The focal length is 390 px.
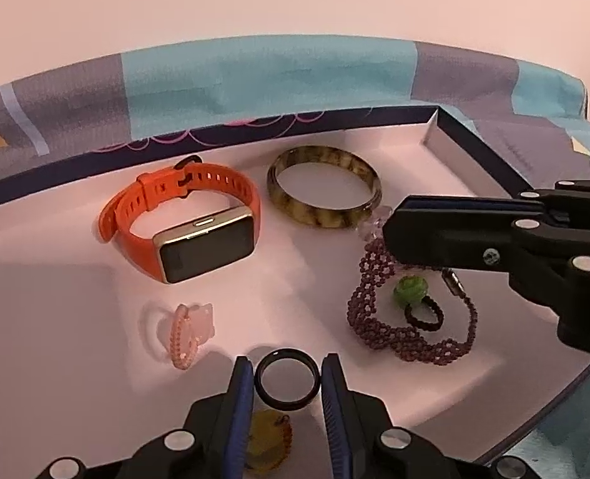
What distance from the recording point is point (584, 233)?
0.075 m

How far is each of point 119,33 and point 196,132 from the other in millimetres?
127

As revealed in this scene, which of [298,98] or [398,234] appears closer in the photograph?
[398,234]

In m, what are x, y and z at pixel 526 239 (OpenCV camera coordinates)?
(0.059, -0.001, 0.085)

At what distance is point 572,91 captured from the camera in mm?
431

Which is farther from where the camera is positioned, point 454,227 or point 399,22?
point 399,22

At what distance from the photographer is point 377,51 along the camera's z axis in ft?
0.999

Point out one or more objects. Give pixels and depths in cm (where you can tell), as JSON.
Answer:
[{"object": "yellow pendant", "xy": [266, 443], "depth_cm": 10.7}, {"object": "green bead", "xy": [409, 290], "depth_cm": 15.6}, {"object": "purple beaded bracelet", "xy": [398, 322]}, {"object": "pink ring", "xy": [185, 332]}, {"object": "white tray", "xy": [31, 317], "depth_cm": 13.4}, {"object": "orange smartwatch", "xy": [188, 229], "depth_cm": 14.4}]

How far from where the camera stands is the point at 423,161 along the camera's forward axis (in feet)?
0.801

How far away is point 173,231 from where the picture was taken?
0.468ft

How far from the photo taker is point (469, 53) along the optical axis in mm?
347

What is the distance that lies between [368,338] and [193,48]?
23.3 centimetres

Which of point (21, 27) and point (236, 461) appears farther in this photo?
point (21, 27)

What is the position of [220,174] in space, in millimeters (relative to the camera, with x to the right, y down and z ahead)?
(-37, -33, 189)

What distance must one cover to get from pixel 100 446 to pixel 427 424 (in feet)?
0.385

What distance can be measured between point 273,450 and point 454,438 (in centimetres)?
6.8

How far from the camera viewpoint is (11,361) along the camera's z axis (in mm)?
118

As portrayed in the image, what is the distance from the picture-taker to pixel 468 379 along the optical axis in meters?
0.138
